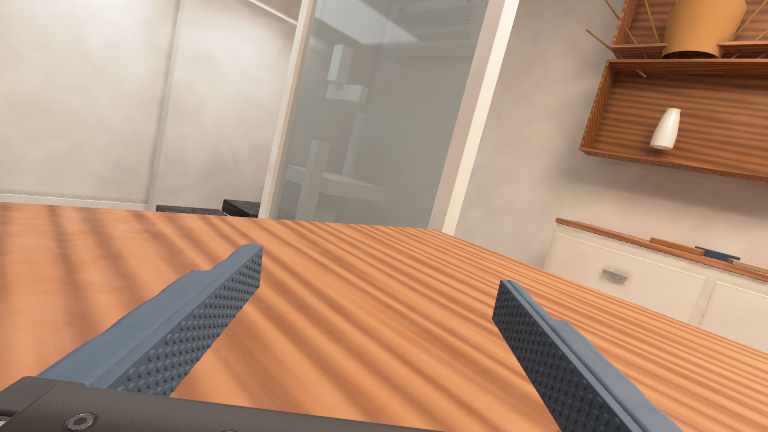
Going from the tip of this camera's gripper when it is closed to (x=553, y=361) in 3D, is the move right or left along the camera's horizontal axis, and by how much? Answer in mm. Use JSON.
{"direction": "right", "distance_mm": 65}

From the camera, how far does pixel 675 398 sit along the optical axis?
41.8 centimetres

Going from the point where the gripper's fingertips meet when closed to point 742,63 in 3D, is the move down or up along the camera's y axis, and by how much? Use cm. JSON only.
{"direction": "up", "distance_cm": 86.3}

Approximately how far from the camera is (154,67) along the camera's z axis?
2.925 meters

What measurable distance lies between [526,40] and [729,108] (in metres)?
1.488

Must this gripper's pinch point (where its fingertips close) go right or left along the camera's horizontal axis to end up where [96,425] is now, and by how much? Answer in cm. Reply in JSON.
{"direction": "left", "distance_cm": 4.5}

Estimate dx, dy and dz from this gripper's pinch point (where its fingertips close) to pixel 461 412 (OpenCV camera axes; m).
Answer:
(0.063, 0.118, 0.090)

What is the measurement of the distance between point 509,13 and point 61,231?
142.7cm

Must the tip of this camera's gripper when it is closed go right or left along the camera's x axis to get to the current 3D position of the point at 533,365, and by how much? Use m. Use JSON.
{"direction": "right", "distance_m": 0.064}

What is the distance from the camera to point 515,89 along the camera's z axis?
10.298ft

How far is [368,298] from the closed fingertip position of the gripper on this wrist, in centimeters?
29.0

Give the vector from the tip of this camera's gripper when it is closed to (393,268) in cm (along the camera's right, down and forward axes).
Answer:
(1.9, 5.5, 45.0)

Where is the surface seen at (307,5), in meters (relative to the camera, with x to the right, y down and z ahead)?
(-0.431, -1.186, 2.111)

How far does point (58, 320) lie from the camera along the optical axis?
0.284m

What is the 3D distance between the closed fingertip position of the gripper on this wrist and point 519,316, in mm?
73

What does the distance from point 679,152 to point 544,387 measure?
2.856 metres

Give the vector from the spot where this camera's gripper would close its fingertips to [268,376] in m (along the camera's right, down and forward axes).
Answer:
(-0.084, 0.083, 0.075)

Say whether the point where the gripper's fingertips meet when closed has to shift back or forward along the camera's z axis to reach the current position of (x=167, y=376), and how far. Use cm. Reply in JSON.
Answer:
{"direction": "back", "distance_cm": 9.3}

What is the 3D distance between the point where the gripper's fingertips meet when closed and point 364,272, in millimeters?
391

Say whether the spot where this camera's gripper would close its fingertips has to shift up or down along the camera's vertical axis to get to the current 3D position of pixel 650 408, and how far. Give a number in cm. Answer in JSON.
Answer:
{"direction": "down", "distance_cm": 1.9}
